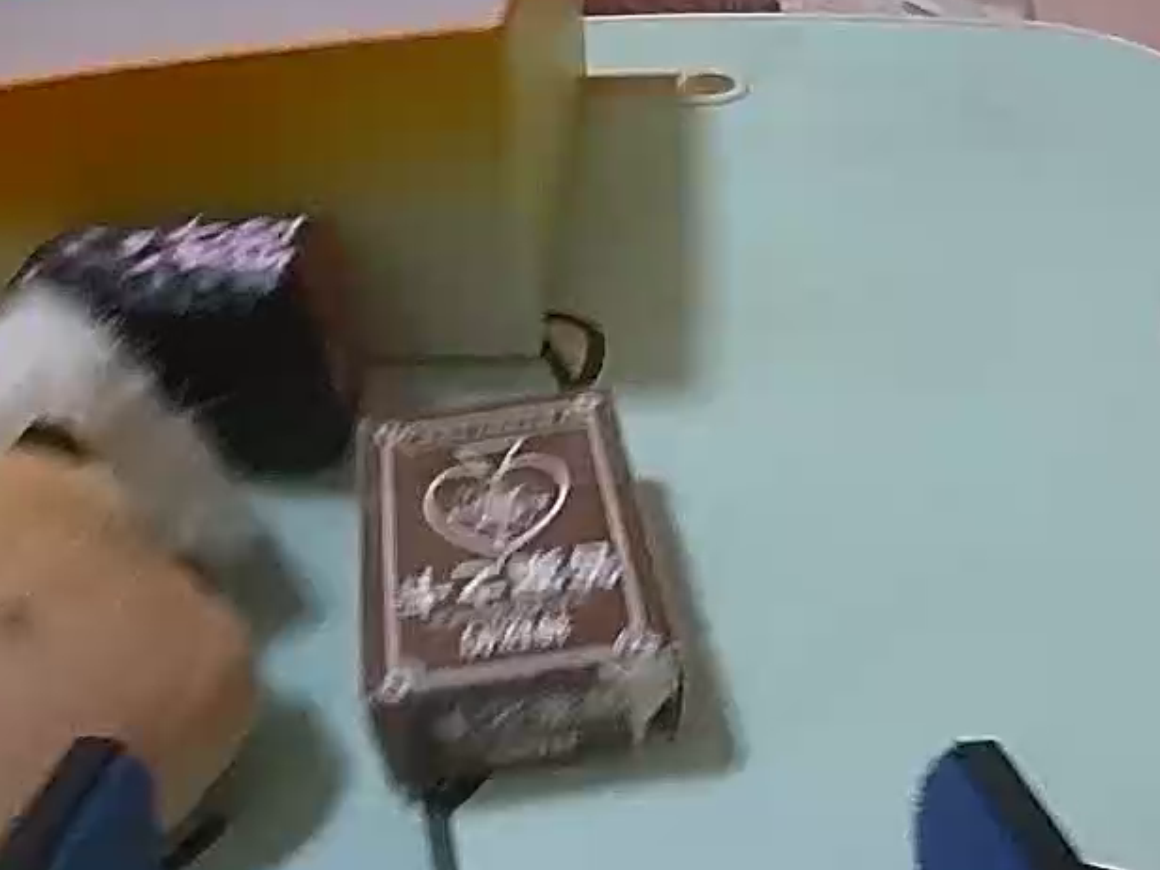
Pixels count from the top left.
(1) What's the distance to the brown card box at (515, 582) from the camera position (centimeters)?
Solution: 14.5
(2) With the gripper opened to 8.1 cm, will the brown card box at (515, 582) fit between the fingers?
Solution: yes
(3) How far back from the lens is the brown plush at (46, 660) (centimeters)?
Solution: 12.5
